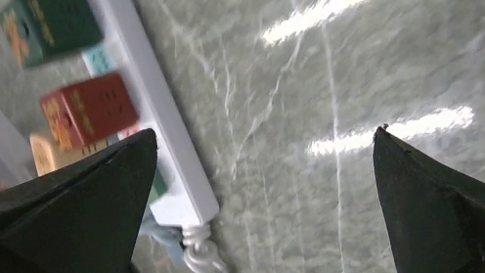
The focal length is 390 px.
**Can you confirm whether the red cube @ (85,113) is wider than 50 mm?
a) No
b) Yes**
b

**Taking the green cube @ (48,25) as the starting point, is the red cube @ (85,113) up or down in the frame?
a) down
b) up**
a

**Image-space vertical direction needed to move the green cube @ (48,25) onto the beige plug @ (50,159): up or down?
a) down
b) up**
a

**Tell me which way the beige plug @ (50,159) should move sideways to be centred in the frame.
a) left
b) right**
b

